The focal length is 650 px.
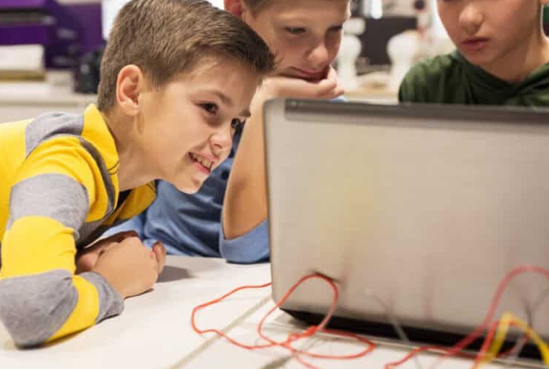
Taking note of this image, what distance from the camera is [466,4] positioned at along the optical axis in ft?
3.58

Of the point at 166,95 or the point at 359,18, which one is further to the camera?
the point at 359,18

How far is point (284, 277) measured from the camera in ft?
2.19

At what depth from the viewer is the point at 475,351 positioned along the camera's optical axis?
1.98ft

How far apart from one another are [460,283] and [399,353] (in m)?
0.10

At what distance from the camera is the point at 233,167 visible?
1.08 meters

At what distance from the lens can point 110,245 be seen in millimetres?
895

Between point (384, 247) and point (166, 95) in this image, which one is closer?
point (384, 247)

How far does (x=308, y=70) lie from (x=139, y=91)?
0.34 metres

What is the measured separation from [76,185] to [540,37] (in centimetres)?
88

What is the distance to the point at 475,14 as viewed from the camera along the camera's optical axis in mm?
1074

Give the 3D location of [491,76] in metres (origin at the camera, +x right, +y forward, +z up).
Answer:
(0.41, 1.23, 0.20)

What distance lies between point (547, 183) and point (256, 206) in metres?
0.59

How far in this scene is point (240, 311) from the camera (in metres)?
0.75

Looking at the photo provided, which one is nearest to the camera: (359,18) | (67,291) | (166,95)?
(67,291)

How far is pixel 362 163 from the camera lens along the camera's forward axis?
58 centimetres

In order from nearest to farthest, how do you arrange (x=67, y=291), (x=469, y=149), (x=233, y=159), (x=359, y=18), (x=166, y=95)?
(x=469, y=149)
(x=67, y=291)
(x=166, y=95)
(x=233, y=159)
(x=359, y=18)

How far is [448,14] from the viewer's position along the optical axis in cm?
112

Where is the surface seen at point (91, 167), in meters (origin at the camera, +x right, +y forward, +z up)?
(-0.23, 0.83, 0.02)

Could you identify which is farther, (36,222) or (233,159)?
(233,159)

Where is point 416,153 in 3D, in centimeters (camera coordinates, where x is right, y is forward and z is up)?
(12, 56, 3)

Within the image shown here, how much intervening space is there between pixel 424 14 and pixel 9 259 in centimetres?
177

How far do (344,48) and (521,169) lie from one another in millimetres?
1669
